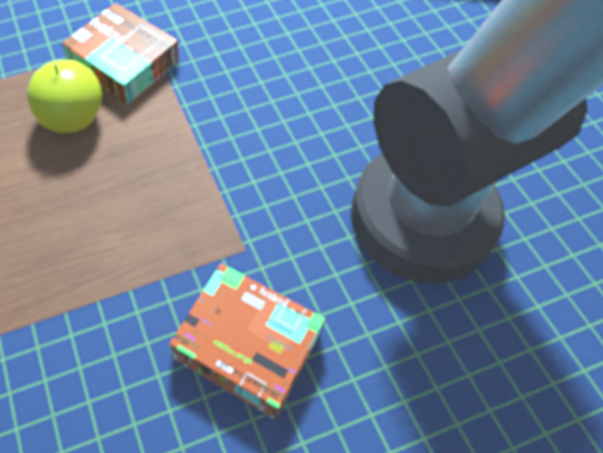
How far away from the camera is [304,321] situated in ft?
1.441

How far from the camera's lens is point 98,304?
0.456 metres

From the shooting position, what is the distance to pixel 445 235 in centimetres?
47.6

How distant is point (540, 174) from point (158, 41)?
34.7 centimetres

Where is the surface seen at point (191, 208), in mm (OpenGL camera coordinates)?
(-89, 15, -504)

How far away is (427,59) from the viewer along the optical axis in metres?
0.613

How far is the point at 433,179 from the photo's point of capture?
0.395 m

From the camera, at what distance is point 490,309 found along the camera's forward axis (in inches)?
19.37

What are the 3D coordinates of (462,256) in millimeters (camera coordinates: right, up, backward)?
(110, -20, -470)

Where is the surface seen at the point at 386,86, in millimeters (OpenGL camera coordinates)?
(50, 86, -390)

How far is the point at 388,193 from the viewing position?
0.488 meters

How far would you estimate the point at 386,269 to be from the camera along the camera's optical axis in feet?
1.616

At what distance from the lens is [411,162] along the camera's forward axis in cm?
40.6
